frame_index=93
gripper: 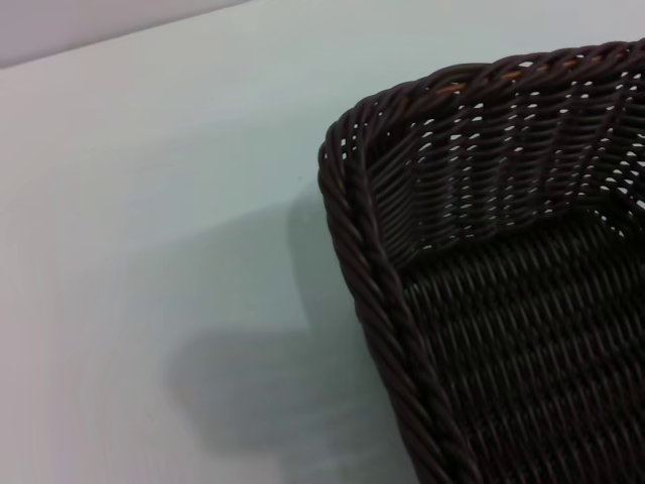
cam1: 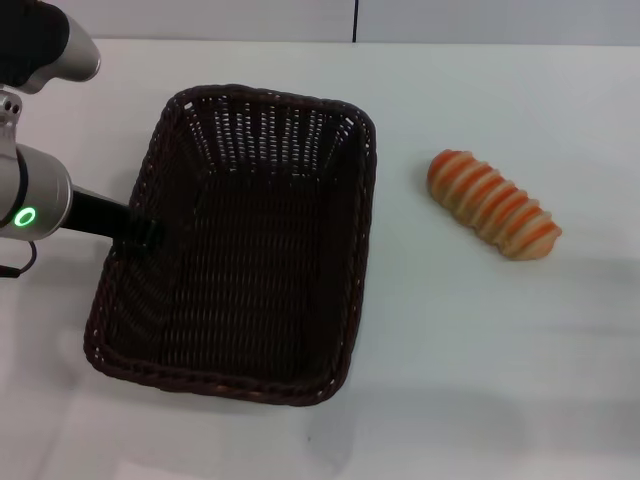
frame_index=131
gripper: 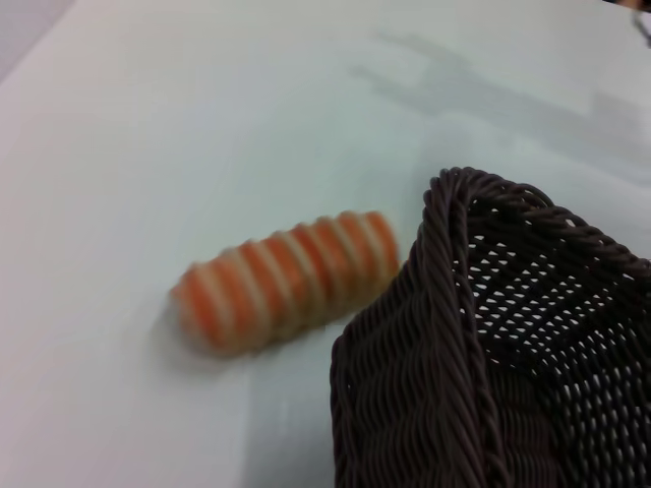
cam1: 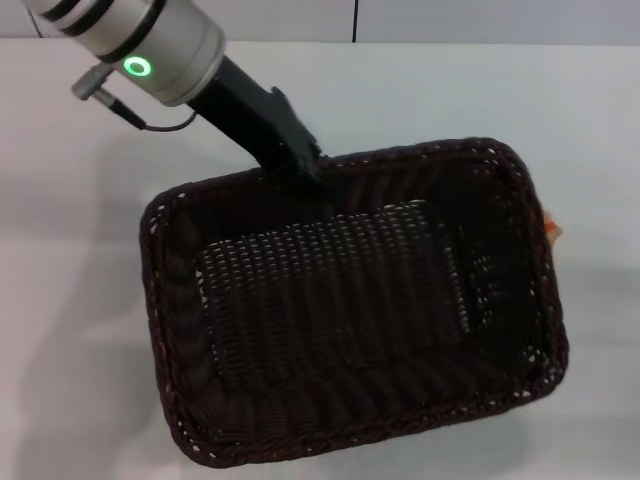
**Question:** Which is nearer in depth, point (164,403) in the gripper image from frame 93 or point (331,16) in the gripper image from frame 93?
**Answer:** point (164,403) in the gripper image from frame 93

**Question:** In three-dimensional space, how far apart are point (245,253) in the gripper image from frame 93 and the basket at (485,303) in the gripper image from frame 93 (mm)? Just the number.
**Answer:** 148

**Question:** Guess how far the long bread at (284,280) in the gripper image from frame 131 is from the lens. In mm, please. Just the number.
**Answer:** 389

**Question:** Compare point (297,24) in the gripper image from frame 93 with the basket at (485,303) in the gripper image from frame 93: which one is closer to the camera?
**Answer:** basket at (485,303) in the gripper image from frame 93

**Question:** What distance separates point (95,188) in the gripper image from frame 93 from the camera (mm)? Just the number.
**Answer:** 406

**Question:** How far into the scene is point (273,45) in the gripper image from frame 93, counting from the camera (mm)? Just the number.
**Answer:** 454

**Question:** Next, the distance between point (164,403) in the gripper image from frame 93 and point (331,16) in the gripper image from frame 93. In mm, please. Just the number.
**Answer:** 302

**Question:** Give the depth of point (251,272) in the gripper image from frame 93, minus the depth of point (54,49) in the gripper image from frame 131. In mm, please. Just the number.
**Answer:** -160

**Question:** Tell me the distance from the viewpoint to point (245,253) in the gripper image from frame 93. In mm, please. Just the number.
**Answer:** 386

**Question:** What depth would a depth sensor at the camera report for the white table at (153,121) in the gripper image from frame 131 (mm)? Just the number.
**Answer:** 507

